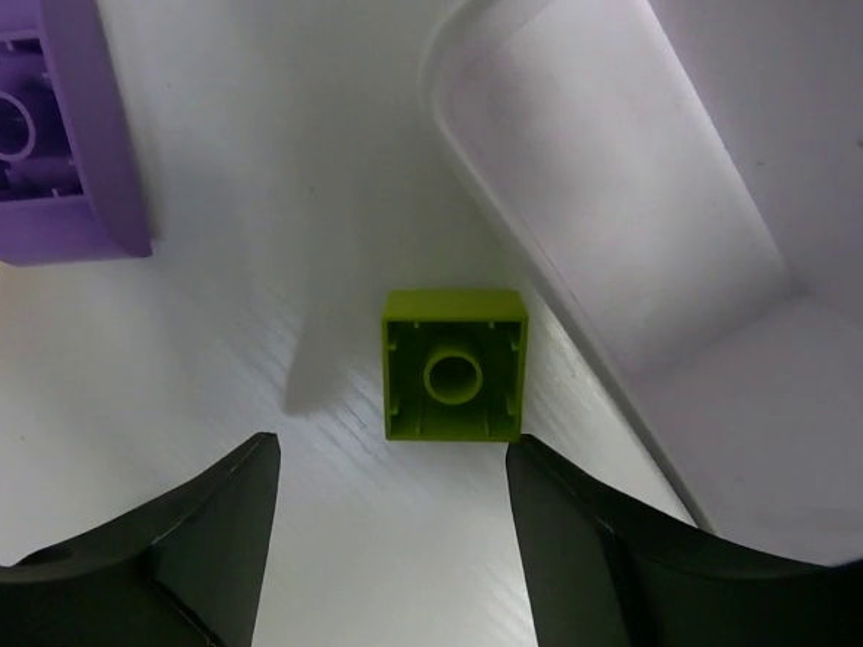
Rotate the picture 270 degrees clockwise. Does the purple lego at (28, 137) end up below or above the lime green lego at (453, 343)? Answer: below
In standard image pixel coordinates, would the check x(the purple lego at (28, 137)) < x(the lime green lego at (453, 343)) pass? Answer: yes
